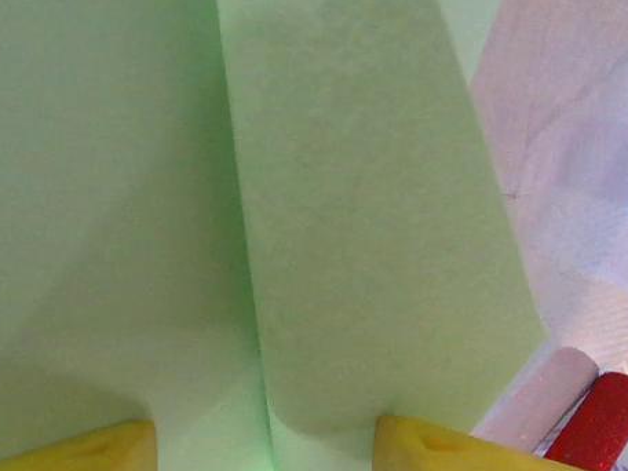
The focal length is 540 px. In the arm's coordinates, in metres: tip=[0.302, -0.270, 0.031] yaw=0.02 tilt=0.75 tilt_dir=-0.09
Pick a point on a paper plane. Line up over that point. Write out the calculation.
Paper plane: pixel (237, 185)
Where the gripper would land: (210, 402)
Error right in the image ~ 0.007 m
Error up in the image ~ 0.043 m
Image right, in the arm's axes = (cos(yaw), sin(yaw)) = (cos(0.02), sin(0.02)) = (1.000, 0.020)
Image up, in the arm's axes = (-sin(yaw), cos(yaw)) = (-0.020, 1.000)
Move = error right * image right + error up * image up = 0.007 * (1.000, 0.020) + 0.043 * (-0.020, 1.000) = (0.006, 0.043) m
New position = tip + move = (0.302, -0.270) + (0.006, 0.043) = (0.308, -0.227) m
Length of the move = sqrt(0.006**2 + 0.043**2) = 0.043 m
Lined up to begin with (within 0.02 m)? 0.043 >= 0.02, so no
